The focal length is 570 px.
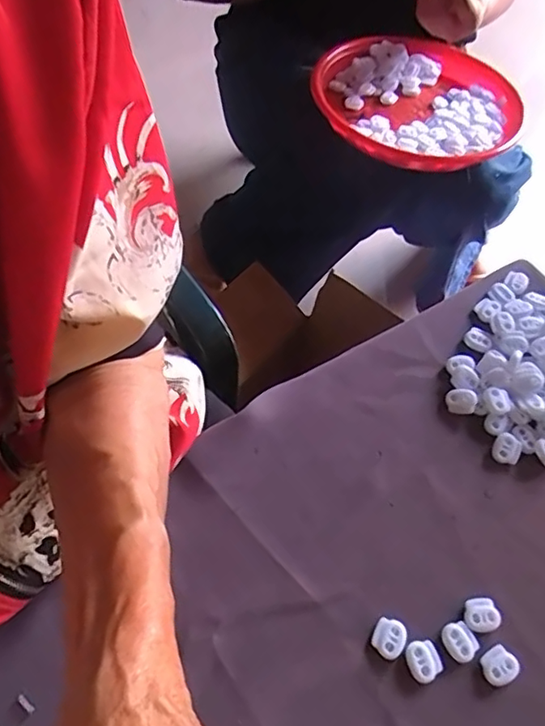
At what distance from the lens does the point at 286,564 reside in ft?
1.230

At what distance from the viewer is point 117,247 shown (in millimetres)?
260

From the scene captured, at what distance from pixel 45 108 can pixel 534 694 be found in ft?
1.333

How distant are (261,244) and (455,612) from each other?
70.7cm

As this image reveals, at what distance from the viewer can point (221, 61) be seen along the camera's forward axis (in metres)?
0.916

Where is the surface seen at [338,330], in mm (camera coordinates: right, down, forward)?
(91, -45, 795)

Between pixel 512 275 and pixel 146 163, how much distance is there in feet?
1.162

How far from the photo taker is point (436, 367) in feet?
1.502

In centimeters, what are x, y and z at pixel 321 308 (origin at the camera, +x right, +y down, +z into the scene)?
(7.0, -7.7, 80.7)

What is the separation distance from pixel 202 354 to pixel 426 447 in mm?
193

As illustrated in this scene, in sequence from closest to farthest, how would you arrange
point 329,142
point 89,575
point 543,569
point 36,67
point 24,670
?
point 36,67 → point 89,575 → point 24,670 → point 543,569 → point 329,142

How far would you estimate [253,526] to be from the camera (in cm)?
38.5

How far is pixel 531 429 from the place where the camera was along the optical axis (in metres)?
0.427

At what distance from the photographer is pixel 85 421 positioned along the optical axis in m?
0.272

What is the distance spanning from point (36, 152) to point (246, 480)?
26.5cm

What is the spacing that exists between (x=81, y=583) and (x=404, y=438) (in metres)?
0.272

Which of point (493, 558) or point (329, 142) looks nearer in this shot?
point (493, 558)

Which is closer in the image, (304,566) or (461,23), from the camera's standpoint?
(304,566)

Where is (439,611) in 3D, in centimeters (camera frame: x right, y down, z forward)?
(10.7, 15.9, 36.8)

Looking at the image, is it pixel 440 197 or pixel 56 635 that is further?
pixel 440 197

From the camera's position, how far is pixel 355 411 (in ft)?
1.417

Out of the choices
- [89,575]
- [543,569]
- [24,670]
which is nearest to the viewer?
[89,575]

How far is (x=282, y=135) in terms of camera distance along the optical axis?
2.768ft
